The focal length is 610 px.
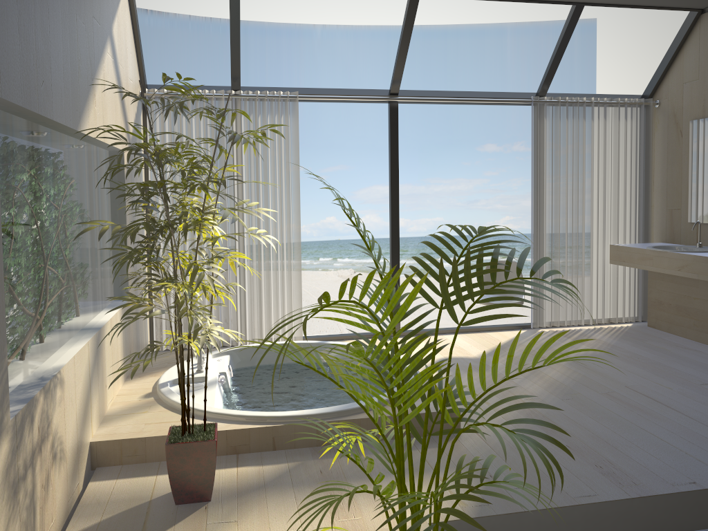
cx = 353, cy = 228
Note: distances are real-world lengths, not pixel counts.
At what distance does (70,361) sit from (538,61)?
1487 cm

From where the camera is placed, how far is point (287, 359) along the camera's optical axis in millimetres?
4540

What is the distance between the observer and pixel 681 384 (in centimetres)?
396

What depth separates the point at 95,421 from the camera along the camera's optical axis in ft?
9.74

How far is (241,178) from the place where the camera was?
494cm

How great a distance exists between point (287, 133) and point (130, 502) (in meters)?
3.14

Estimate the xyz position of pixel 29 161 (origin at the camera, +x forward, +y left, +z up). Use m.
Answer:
(2.23, 1.18, 0.25)

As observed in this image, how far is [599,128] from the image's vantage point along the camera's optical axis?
5536 millimetres

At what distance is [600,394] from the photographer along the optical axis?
3.79 m

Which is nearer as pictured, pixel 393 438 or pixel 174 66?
pixel 393 438

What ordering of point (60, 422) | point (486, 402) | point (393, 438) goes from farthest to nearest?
1. point (486, 402)
2. point (393, 438)
3. point (60, 422)

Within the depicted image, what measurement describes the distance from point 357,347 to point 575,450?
2191mm

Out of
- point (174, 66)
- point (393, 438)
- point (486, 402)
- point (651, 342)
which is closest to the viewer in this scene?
point (393, 438)

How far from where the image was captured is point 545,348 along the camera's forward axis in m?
1.48

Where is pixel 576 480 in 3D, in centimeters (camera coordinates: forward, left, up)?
(266, -97, -109)

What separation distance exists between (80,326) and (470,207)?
13549mm

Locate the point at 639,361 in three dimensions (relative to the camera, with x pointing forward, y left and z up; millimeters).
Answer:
(4515, -2109, -977)

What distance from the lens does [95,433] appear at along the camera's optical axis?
2.94 m

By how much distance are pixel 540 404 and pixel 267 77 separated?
47.6ft

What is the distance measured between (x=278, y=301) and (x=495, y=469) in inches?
104

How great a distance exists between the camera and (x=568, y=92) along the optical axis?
15.3m

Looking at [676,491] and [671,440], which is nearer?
[676,491]

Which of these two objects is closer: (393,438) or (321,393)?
(393,438)
